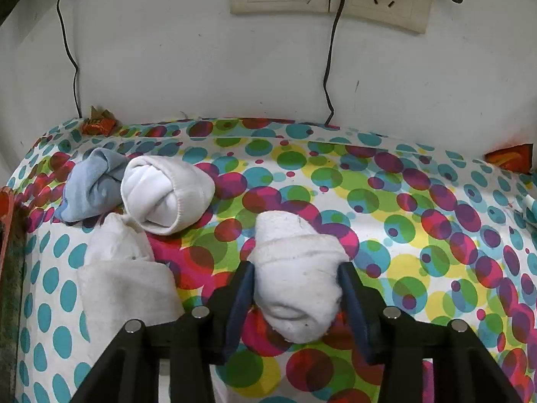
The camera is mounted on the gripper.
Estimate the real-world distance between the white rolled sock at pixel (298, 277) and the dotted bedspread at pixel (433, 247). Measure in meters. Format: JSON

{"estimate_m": 0.107}

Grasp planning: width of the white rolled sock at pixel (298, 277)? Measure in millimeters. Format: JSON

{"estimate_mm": 39}

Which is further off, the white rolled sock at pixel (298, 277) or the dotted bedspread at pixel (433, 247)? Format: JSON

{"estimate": "dotted bedspread"}

